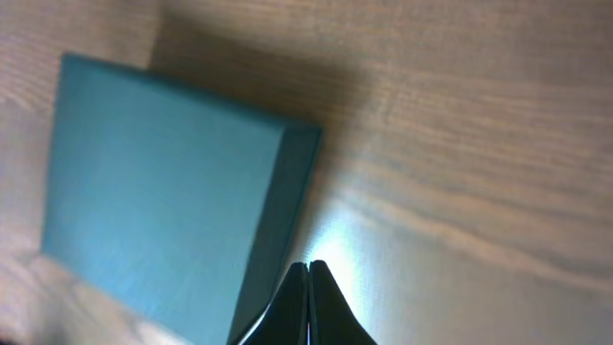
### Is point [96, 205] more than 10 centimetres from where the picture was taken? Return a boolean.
True

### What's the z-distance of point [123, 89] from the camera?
About 22.5 centimetres.

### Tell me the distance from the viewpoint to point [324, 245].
About 27.8 centimetres.

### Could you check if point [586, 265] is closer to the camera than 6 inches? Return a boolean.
False

